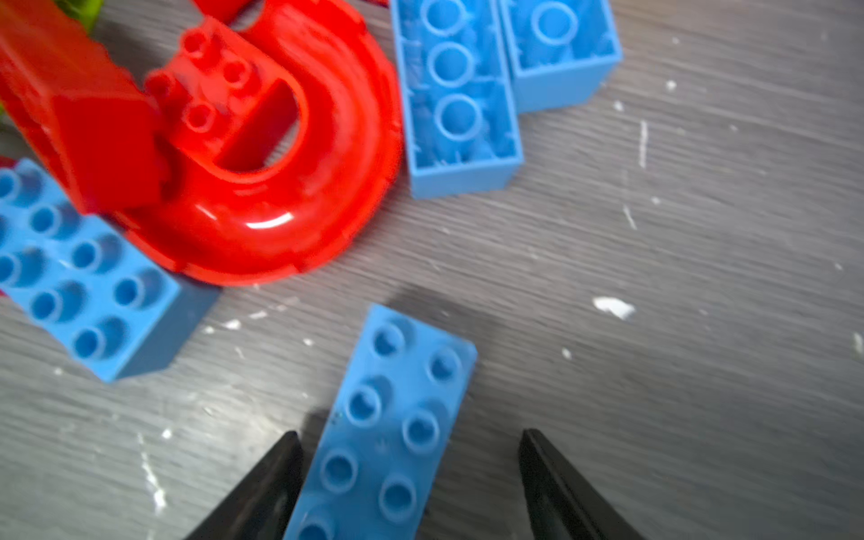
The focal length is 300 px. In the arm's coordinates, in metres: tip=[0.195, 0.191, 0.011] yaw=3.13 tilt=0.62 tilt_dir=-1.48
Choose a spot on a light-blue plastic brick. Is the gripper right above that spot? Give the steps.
Light-blue plastic brick: pixel (364, 496)
Going straight down, the gripper lands at: (410, 444)
Gap right in the image ≈ -0.010 m
Gap up in the image ≈ -0.004 m
Image right, in the arm's axes = (cos(yaw), sin(yaw)) = (cos(3.13), sin(3.13)) = (-1.000, 0.012)
Image up, in the arm's axes = (-sin(yaw), cos(yaw)) = (-0.012, -1.000)
Move = gap right · image right + gap up · image up = -0.010 · (-1.000, 0.012) + (-0.004) · (-0.012, -1.000) = (0.010, 0.004) m
New position = tip + move = (0.195, 0.191) + (0.010, 0.004) = (0.205, 0.195) m
Length of the move = √(0.010² + 0.004²) = 0.011 m
Lined up (within 0.02 m)? 0.011 < 0.02, so yes
